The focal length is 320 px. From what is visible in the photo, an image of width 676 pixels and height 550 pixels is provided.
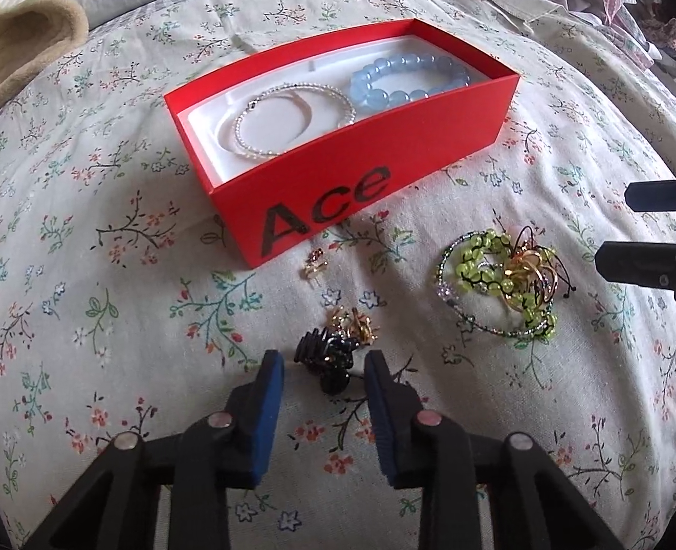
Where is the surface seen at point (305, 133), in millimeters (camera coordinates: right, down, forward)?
(-15, -67, 138)

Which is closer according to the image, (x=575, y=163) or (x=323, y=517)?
(x=323, y=517)

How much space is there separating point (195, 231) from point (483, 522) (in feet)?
0.643

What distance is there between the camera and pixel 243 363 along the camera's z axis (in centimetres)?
12.6

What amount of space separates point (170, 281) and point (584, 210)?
260 mm

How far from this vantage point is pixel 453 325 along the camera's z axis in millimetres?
130

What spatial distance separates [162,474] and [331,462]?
0.221ft

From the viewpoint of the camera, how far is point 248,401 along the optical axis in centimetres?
8.5

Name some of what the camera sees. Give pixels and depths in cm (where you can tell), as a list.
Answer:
- silver bead bracelet [283, 118]
- red box [376, 184]: 14.8 cm
- small earring [314, 265]: 14.9 cm
- blue bead bracelet [412, 81]
- black clip [328, 361]: 11.7 cm

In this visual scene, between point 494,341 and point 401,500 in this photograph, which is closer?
point 401,500

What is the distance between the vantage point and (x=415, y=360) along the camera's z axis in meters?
0.130

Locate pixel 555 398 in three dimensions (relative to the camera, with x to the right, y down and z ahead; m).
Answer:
(0.097, 0.054, 0.107)

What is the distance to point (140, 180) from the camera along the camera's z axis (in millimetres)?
166

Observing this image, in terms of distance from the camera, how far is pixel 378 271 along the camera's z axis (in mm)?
146

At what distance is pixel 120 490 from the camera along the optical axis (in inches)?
1.74

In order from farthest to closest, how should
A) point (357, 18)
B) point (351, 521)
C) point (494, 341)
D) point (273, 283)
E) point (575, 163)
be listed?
point (357, 18), point (575, 163), point (273, 283), point (494, 341), point (351, 521)

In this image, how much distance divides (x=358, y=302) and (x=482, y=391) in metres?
0.068

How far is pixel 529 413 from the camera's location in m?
0.107
